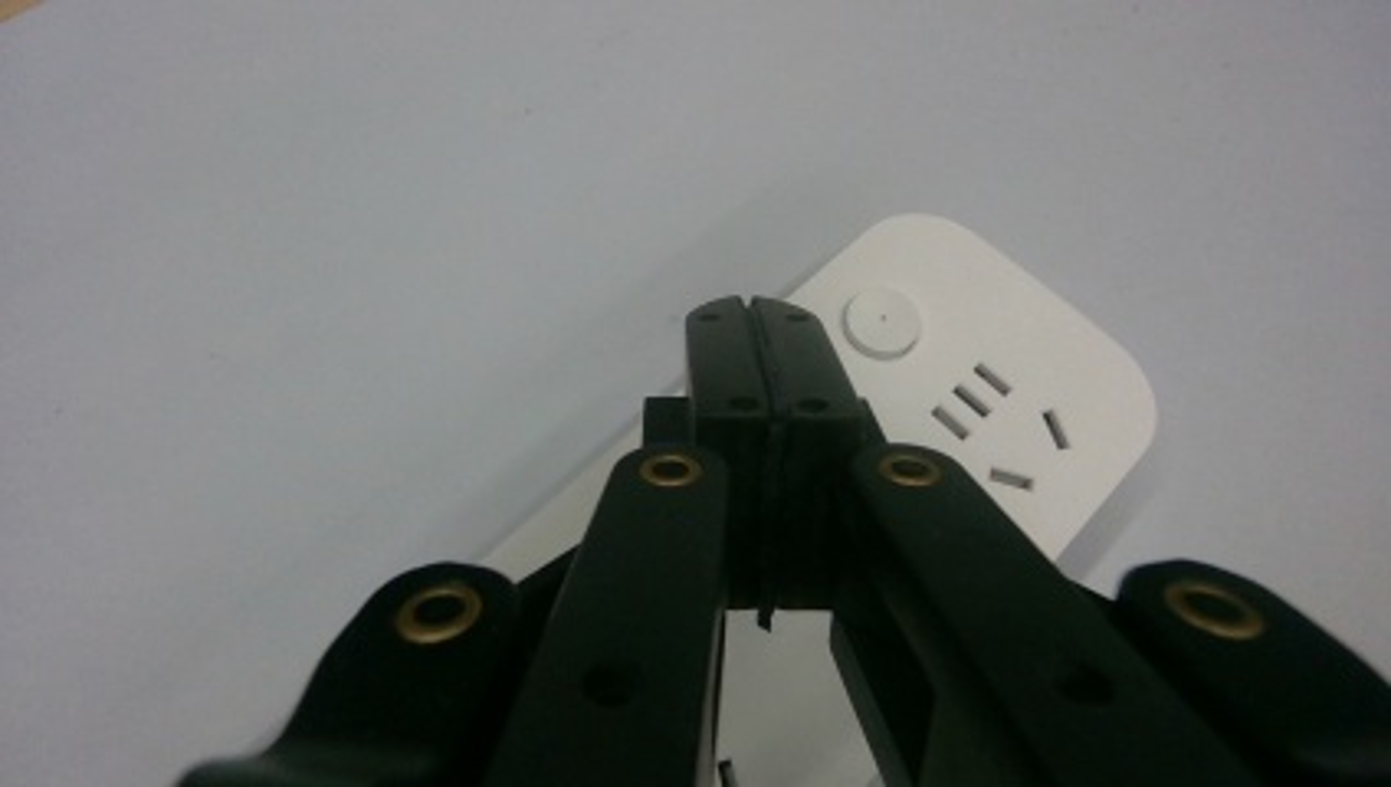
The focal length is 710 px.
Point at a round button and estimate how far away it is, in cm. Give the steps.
Pixel: (880, 313)
Edge pixels: (844, 324), (920, 324)
Span in pixels = 920 − 844 = 76 px
Actual span ≈ 1.5 cm
Distance from the camera = focal length × actual span ÷ span in pixels = 710 × 1.5 ÷ 76 = 14.0 cm
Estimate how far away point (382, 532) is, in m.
0.153
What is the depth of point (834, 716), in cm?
11.2
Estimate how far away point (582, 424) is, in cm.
16.4
